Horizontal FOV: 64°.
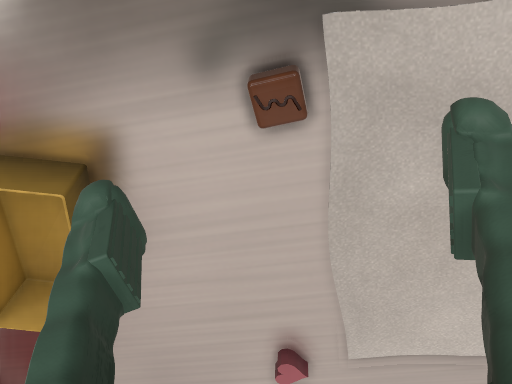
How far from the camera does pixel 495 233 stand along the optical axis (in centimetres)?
8.0

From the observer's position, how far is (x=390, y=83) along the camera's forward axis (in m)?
0.204

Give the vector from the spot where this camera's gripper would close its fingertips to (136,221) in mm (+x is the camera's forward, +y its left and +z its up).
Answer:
(5, 48, -15)

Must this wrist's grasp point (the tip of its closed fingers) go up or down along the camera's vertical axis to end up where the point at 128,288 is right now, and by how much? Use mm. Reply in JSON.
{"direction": "down", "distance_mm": 31}

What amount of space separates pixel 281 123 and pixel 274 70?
26 millimetres

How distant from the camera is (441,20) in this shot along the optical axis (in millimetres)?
186

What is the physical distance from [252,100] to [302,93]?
0.024 m

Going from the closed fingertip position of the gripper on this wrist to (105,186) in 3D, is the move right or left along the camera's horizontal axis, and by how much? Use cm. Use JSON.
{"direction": "left", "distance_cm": 5.6}

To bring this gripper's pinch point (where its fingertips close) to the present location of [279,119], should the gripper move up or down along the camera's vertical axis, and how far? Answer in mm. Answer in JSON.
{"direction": "up", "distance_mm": 32}

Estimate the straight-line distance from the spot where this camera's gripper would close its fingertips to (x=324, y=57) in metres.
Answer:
0.093

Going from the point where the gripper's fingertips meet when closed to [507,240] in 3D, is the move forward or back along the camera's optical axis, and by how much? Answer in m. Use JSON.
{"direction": "back", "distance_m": 0.058}

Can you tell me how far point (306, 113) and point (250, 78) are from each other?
3.2 centimetres

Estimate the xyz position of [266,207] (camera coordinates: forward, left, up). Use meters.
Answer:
(0.252, -0.006, -0.010)

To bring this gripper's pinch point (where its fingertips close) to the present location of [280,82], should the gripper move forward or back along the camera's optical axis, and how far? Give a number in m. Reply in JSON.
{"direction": "forward", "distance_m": 0.058}

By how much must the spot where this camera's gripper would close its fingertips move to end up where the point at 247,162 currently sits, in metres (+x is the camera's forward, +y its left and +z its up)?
(0.100, 0.012, 0.013)

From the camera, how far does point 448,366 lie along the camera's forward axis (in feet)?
1.083

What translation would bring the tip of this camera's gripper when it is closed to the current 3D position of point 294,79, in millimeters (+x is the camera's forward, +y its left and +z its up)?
(57, -11, 49)

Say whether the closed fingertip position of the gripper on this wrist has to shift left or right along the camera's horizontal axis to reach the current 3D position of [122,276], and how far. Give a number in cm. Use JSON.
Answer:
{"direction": "left", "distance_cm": 4.4}

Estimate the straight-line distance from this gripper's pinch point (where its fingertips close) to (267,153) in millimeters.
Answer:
97

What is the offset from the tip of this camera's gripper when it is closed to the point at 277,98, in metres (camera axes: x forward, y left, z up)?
(0.063, -0.003, 0.041)
